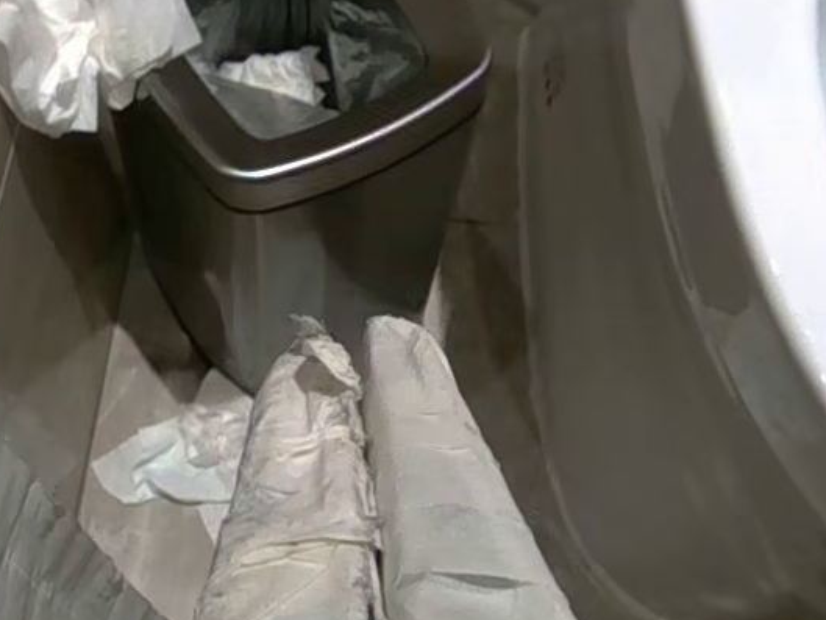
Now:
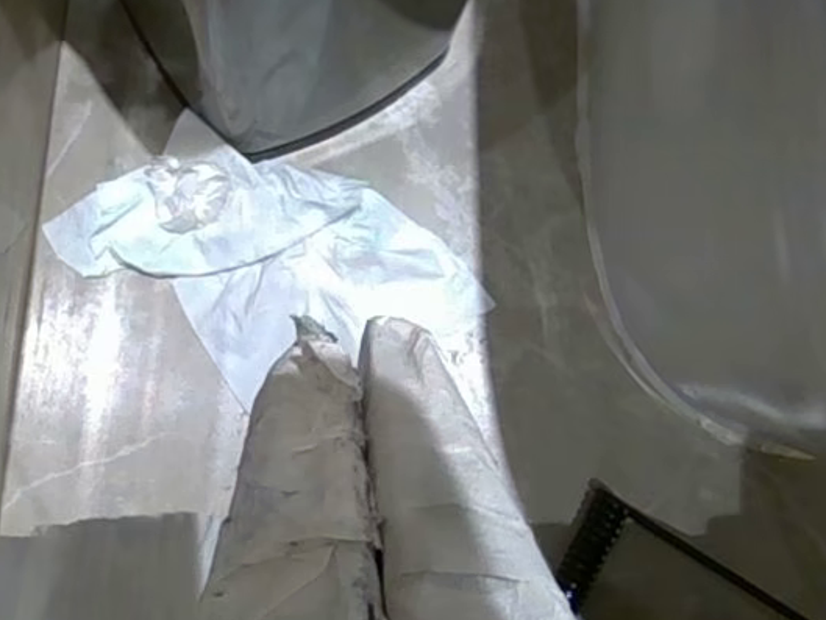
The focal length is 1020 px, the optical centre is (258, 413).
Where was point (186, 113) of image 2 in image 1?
[212, 371]
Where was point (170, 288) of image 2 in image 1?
[196, 513]
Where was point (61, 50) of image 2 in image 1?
[114, 329]
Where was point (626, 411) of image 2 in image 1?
[593, 615]
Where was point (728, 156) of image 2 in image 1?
[634, 383]
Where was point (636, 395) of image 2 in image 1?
[600, 601]
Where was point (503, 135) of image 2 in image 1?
[469, 391]
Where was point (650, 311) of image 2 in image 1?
[601, 525]
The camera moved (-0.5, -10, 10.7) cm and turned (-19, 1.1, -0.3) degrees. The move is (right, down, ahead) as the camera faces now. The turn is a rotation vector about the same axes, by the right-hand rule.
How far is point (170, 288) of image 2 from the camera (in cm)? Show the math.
In image 1: (196, 513)
Lens distortion: small
With the camera's turn undone = (196, 513) rotated by (19, -1.1, 0.3) degrees = (175, 169)
Shift in y = 169 - 288 = -119 px
Pixels from centre = 169 - 413 = -244 px
Depth = (focal length * move down - pixels from centre * move ahead) / shift = (1020 * (-10) - (-244) * 10.7) / (-119) = (-10200 - (-2610.8)) / (-119) = -7589.2 / (-119) = 63.8 cm
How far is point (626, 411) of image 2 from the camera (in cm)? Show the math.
In image 1: (593, 615)
Lens distortion: small
With the camera's turn undone = (593, 615) rotated by (19, -1.1, 0.3) degrees = (568, 275)
Shift in y = 275 - 411 = -136 px
Pixels from centre = 275 - 413 = -138 px
Depth = (focal length * move down - pixels from centre * move ahead) / shift = (1020 * (-10) - (-138) * 10.7) / (-136) = (-10200 - (-1476.6)) / (-136) = -8723.4 / (-136) = 64.1 cm
